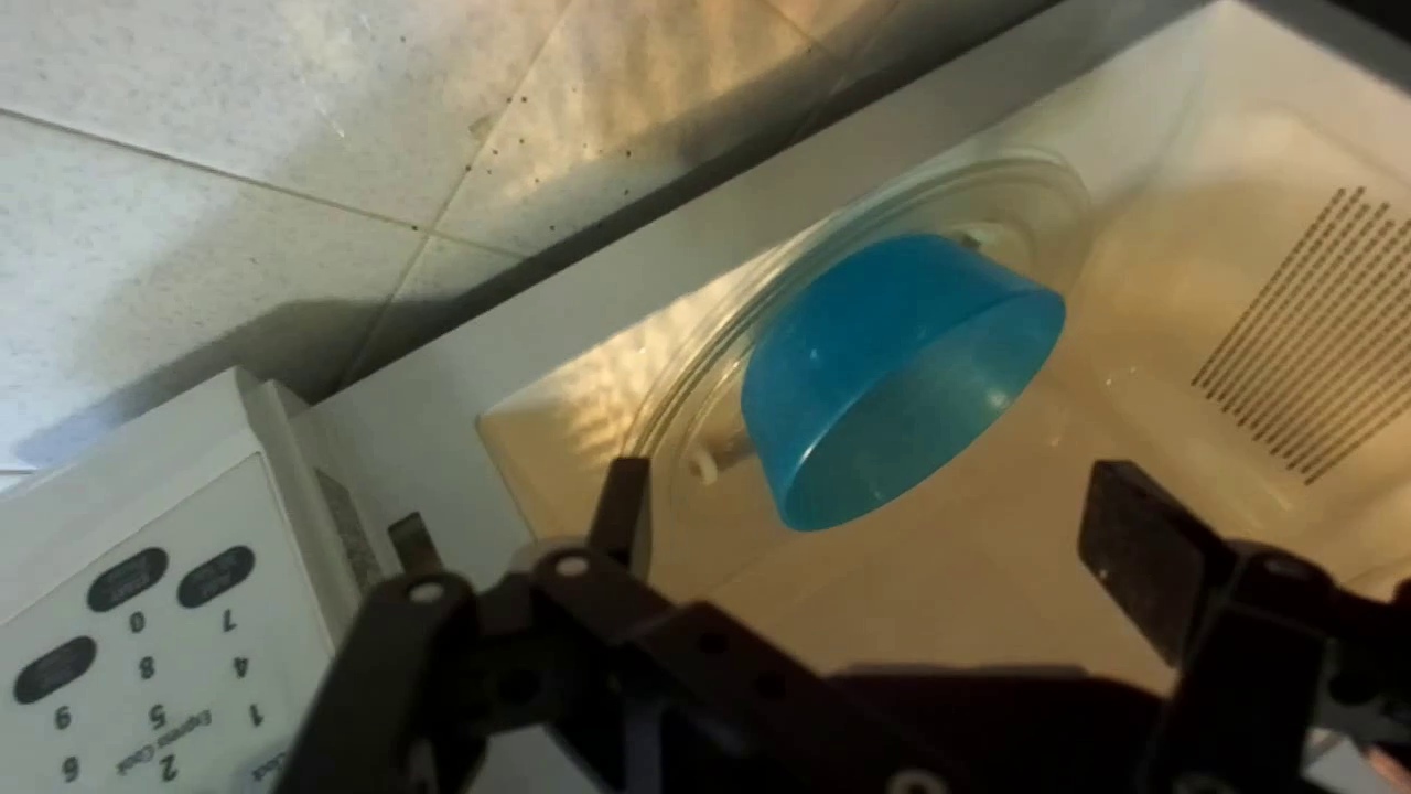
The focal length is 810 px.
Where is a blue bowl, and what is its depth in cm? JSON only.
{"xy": [904, 349], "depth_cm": 23.2}
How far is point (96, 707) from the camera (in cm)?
17.1
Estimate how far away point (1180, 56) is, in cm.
28.8
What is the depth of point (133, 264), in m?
0.197
